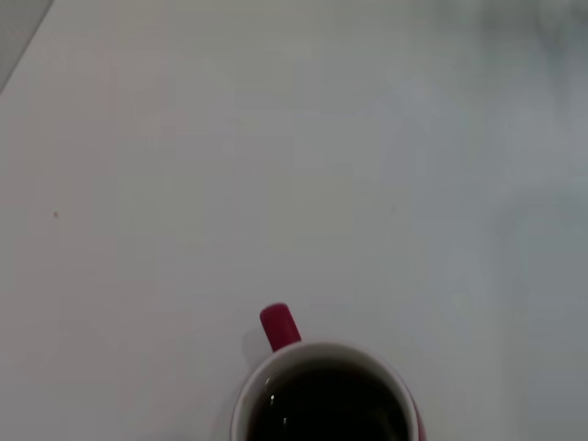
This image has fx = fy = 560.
**Give the pixel coordinates of the cup.**
324,390

